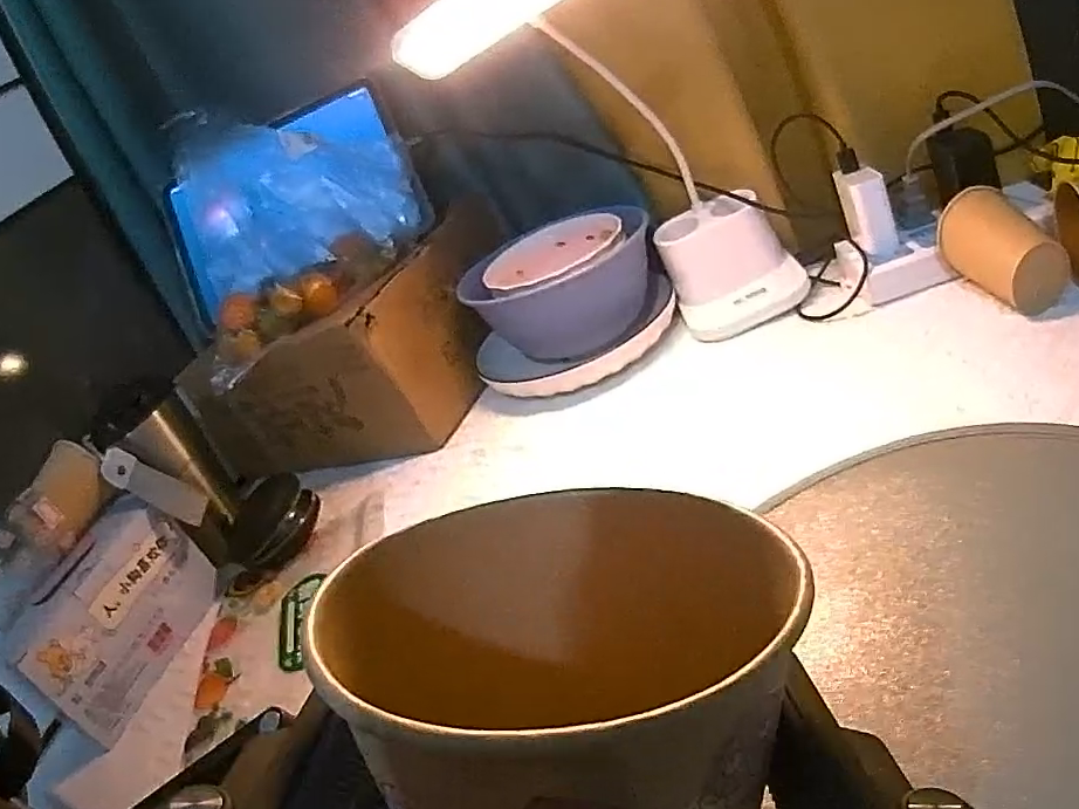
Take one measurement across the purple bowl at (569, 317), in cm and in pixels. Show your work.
Actual size ≈ 13.3 cm
Edge pixels: (488, 323), (648, 262)
Apparent size = √((648 - 488)² + (323 - 262)²) = 171 px
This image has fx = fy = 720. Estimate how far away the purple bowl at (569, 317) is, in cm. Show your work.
Distance from the camera = focal length · actual size / apparent size = 720 · 13.3 / 171 = 56.0 cm
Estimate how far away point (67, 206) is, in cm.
55.6
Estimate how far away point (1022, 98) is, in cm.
41.7
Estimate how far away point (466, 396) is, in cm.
61.4
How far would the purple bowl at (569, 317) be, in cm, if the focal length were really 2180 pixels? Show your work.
Distance from the camera = focal length · actual size / apparent size = 2180 · 13.3 / 171 = 169.6 cm
